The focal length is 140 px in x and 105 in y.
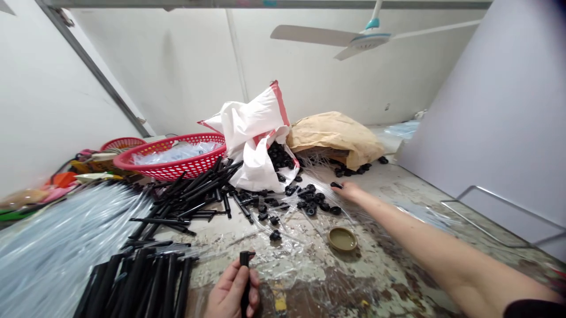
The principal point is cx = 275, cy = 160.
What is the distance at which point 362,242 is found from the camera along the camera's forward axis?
320mm

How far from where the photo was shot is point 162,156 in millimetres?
612

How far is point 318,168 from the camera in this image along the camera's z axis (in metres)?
0.618

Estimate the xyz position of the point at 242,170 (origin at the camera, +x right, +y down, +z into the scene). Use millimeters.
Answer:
(-113, 46, 486)

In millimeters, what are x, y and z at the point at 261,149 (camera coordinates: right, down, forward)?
(-39, -45, 415)

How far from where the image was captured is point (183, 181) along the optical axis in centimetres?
54.1

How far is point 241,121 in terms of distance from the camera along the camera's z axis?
52.1 cm

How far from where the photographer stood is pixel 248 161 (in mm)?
429

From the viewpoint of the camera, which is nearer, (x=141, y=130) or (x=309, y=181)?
(x=309, y=181)

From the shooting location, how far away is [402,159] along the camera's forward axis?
0.600 metres

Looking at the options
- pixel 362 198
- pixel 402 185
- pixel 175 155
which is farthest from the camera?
pixel 175 155

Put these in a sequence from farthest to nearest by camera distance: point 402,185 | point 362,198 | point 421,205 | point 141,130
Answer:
point 141,130 > point 402,185 > point 421,205 > point 362,198

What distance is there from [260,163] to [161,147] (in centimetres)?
64.6

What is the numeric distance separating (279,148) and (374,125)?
1.225m

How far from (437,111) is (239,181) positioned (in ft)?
2.367

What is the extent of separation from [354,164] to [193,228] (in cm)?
57.0

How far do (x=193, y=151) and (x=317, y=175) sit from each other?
594 millimetres

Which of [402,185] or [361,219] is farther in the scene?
[402,185]

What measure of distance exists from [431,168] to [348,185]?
38.0 centimetres

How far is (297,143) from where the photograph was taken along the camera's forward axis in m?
0.605

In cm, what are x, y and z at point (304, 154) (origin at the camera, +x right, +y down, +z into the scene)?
(13.9, -4.2, 64.9)

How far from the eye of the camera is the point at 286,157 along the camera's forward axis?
60.8 cm

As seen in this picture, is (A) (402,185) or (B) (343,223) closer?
(B) (343,223)
